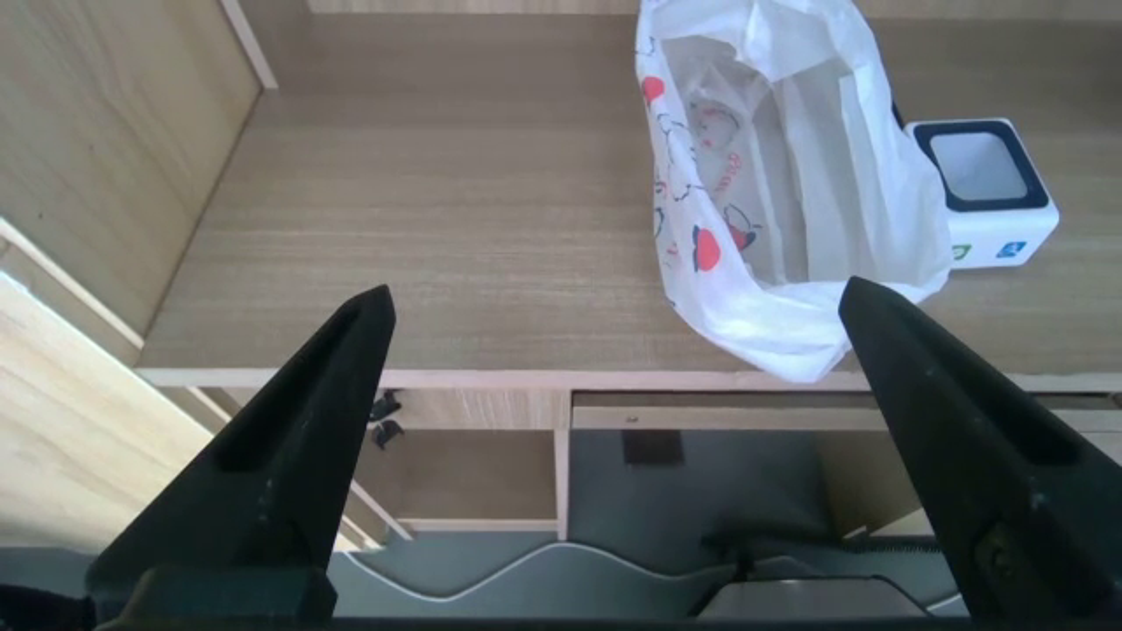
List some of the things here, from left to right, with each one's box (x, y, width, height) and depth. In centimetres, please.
1. white plastic bag: [636, 0, 316, 382]; 51.1 cm
2. white square box: [905, 119, 154, 149]; 44.4 cm

